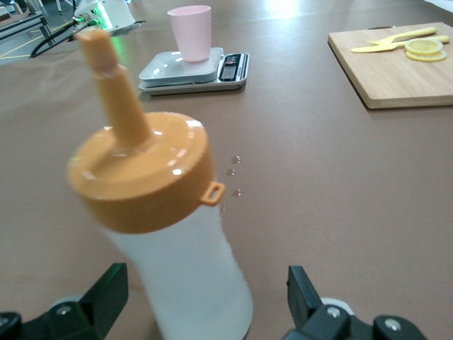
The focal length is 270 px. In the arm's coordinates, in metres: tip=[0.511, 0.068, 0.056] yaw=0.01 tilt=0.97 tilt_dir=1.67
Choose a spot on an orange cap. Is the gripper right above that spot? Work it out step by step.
Orange cap: pixel (142, 173)
Where the gripper would land: (210, 270)
Error right in the image ≈ -0.004 m
Error up in the image ≈ -0.018 m (measured in the arm's xy plane; from this camera angle, the point appears above the landing spot)
Image right, in the arm's axes = (cos(yaw), sin(yaw)) = (cos(0.01), sin(0.01)) = (1.000, 0.010)
Image up, in the arm's axes = (-sin(yaw), cos(yaw)) = (-0.010, 1.000)
Move = error right × image right + error up × image up = -0.004 × (1.000, 0.010) + (-0.018) × (-0.010, 1.000) = (-0.004, -0.018) m
Target = tip + move = (0.511, 0.068) + (-0.004, -0.018) = (0.507, 0.050) m
Distance to move = √((-0.004)² + (-0.018)²) = 0.018 m
Lined up (within 0.02 m)? 0.018 < 0.02, so yes
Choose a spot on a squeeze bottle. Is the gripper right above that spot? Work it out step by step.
Squeeze bottle: pixel (170, 234)
Where the gripper would land: (210, 270)
Error right in the image ≈ -0.001 m
Error up in the image ≈ -0.024 m (measured in the arm's xy plane; from this camera angle, the point appears above the landing spot)
Image right, in the arm's axes = (cos(yaw), sin(yaw)) = (cos(0.01), sin(0.01)) = (1.000, 0.010)
Image up, in the arm's axes = (-sin(yaw), cos(yaw)) = (-0.010, 1.000)
Move = error right × image right + error up × image up = -0.001 × (1.000, 0.010) + (-0.024) × (-0.010, 1.000) = (-0.001, -0.024) m
Target = tip + move = (0.511, 0.068) + (-0.001, -0.024) = (0.510, 0.044) m
Distance to move = √((-0.001)² + (-0.024)²) = 0.024 m
Lined up (within 0.02 m)? 0.024 ≥ 0.02, so no
